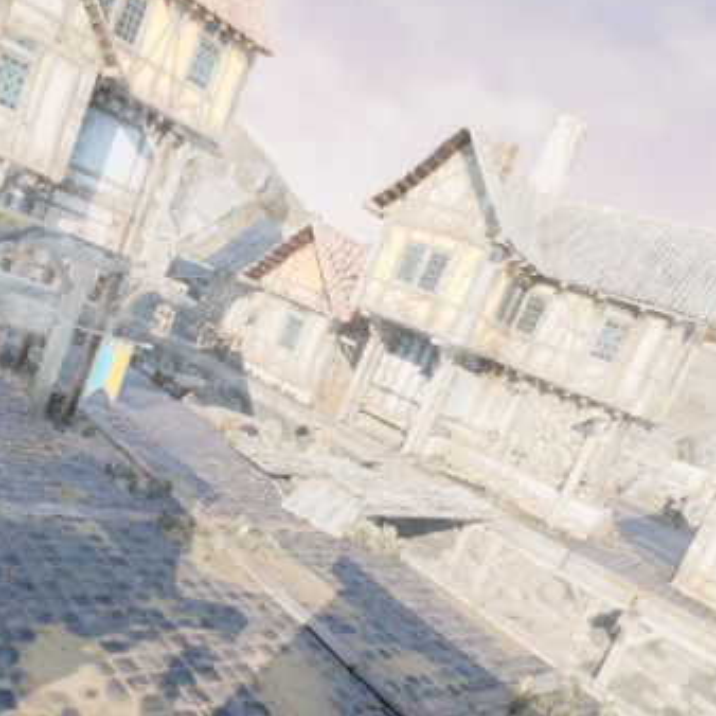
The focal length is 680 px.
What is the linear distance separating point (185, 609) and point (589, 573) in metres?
13.2

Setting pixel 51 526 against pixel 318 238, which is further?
pixel 318 238

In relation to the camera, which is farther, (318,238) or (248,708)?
(318,238)

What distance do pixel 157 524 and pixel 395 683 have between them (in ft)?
11.8

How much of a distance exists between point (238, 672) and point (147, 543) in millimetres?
2476

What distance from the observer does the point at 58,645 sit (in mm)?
5494

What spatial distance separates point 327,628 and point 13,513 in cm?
396

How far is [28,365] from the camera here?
13.4 m

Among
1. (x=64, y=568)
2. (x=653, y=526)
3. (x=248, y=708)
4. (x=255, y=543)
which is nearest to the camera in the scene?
(x=248, y=708)

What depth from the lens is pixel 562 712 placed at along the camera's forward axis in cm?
850

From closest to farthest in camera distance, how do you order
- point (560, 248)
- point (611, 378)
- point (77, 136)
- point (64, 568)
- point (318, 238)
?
point (64, 568) → point (77, 136) → point (611, 378) → point (560, 248) → point (318, 238)

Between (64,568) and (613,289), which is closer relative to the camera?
(64,568)

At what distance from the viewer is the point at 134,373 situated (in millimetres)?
17726

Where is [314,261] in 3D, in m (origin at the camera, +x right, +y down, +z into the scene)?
(-1.76, -3.57, 25.73)

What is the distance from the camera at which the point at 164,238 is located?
51797 mm

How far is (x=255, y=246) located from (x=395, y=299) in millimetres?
12325

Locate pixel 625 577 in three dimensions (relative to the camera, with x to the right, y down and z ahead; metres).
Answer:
(6.87, 5.79, 18.59)

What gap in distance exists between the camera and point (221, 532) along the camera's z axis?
9.42 metres

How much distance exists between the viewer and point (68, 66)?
54.9 feet

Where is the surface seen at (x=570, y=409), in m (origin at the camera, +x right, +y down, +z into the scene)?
(6.48, 1.69, 22.25)

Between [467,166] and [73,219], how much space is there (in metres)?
11.7

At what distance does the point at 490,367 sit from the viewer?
2348cm

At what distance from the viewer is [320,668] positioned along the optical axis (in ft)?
23.4
